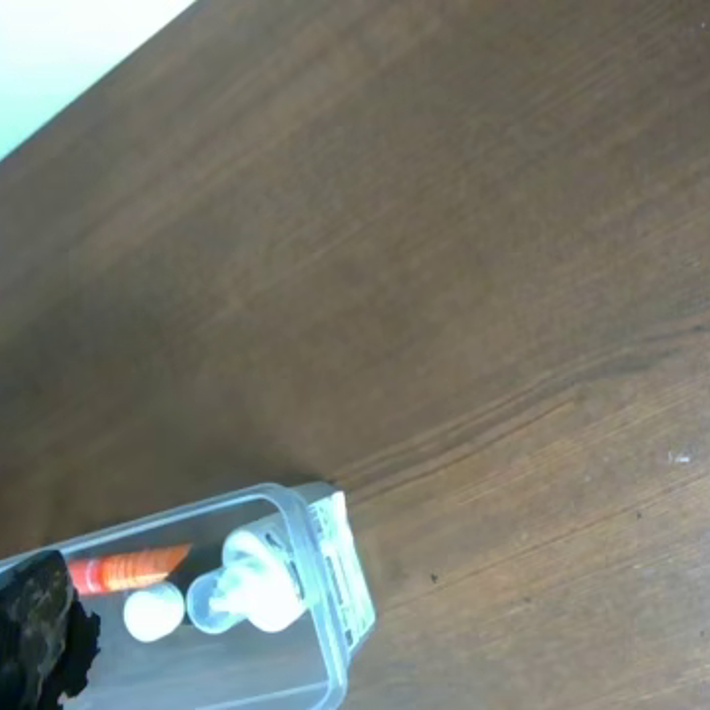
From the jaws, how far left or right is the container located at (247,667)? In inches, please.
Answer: Approximately 4.0 in left.
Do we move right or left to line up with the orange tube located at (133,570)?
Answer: I'm going with left.
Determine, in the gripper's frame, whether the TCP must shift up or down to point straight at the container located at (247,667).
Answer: It's down.
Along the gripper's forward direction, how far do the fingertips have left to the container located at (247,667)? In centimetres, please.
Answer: Roughly 26.4 cm ahead of the tips.
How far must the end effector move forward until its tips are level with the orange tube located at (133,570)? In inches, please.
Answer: Approximately 11.2 in.
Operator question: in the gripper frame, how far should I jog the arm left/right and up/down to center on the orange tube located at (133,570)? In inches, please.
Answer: You'd move 7.2 in left and 10.6 in down.
